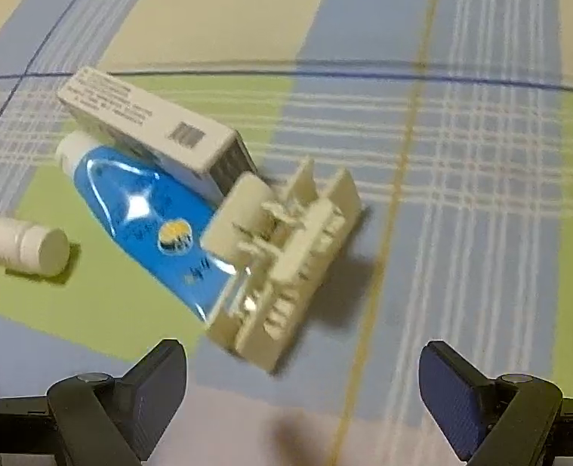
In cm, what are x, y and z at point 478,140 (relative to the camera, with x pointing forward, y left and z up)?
(25.6, -9.1, 4.4)

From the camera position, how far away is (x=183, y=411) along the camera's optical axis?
226mm

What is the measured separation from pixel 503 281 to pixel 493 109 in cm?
9.1

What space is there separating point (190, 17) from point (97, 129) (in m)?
0.114

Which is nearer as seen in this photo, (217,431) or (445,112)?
(217,431)

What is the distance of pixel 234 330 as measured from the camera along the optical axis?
0.214m

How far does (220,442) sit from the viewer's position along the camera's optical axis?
216 mm

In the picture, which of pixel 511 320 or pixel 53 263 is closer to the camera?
pixel 511 320

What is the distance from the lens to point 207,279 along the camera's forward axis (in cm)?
25.0

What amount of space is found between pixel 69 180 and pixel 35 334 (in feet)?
0.308

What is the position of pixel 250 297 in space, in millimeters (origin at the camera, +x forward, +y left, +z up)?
(213, 14, -24)

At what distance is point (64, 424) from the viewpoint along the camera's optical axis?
0.077 meters

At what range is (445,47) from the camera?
0.287 meters

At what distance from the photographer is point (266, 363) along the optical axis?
0.726 feet

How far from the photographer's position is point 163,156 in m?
0.253

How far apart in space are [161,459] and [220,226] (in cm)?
10.0

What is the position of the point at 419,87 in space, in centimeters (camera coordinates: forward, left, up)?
(27.9, -6.8, 7.4)

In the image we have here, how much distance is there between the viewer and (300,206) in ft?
0.714

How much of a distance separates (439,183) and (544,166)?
0.165ft

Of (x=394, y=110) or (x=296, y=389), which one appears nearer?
(x=296, y=389)

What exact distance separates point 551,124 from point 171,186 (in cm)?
18.6
